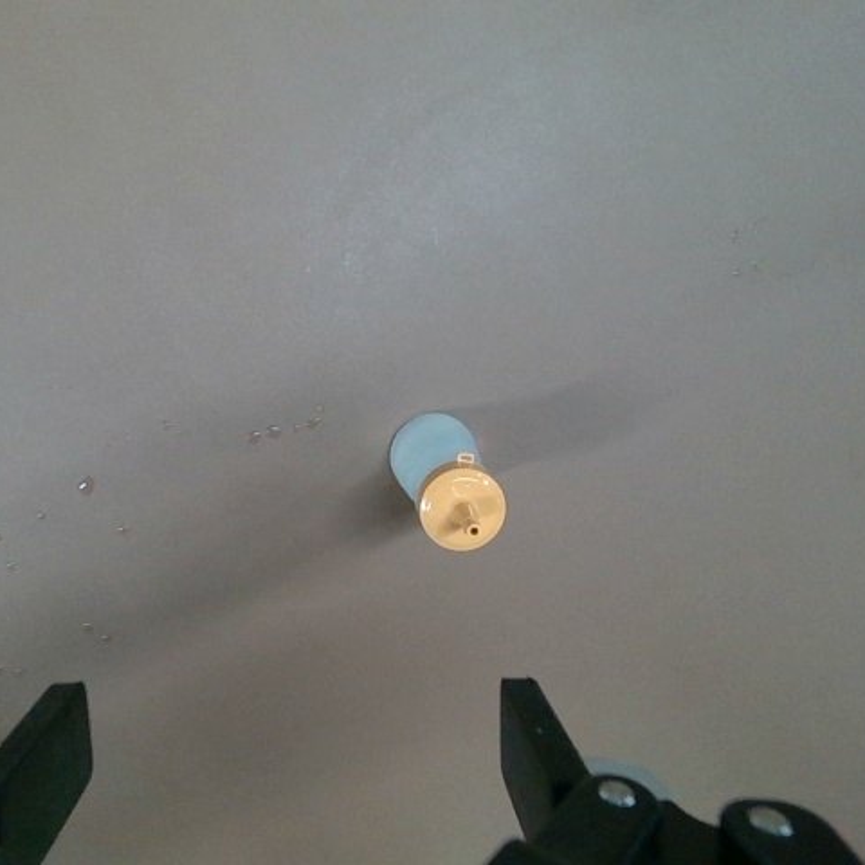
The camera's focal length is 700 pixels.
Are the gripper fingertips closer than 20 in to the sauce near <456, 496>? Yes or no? Yes
